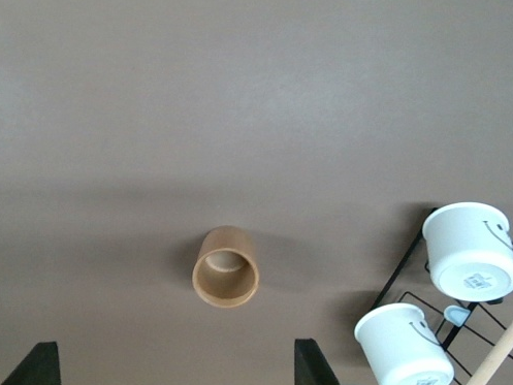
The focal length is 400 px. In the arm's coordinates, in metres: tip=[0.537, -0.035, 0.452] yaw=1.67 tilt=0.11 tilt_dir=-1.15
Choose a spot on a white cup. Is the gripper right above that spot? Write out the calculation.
White cup: at (474, 266)
Spot straight below the gripper: (225, 193)
Offset right in the picture ≈ 0.283 m
Offset up in the picture ≈ -0.061 m
Picture right, in the arm's axes = (cos(yaw), sin(yaw)) = (cos(1.67), sin(1.67)) = (-0.099, 0.995)
Picture up, in the arm's axes = (-sin(yaw), cos(yaw)) = (-0.995, -0.099)
Move = offset right * picture right + offset up * picture up = 0.283 * (-0.099, 0.995) + (-0.061) * (-0.995, -0.099) = (0.033, 0.288) m
Target = tip + move = (0.537, -0.035) + (0.033, 0.288) = (0.570, 0.253) m
Length of the move = sqrt(0.033^2 + 0.288^2) = 0.290 m
Lined up (within 0.02 m)? 0.290 >= 0.02, so no
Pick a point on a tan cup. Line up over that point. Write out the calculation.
Tan cup: at (226, 274)
Spot straight below the gripper: (225, 193)
Offset right in the picture ≈ 0.002 m
Offset up in the picture ≈ -0.119 m
Picture right, in the arm's axes = (cos(yaw), sin(yaw)) = (cos(1.67), sin(1.67)) = (-0.099, 0.995)
Picture up, in the arm's axes = (-sin(yaw), cos(yaw)) = (-0.995, -0.099)
Move = offset right * picture right + offset up * picture up = 0.002 * (-0.099, 0.995) + (-0.119) * (-0.995, -0.099) = (0.118, 0.014) m
Target = tip + move = (0.537, -0.035) + (0.118, 0.014) = (0.655, -0.021) m
Length of the move = sqrt(0.118^2 + 0.014^2) = 0.119 m
Lined up to begin with (within 0.02 m)? 0.119 >= 0.02, so no
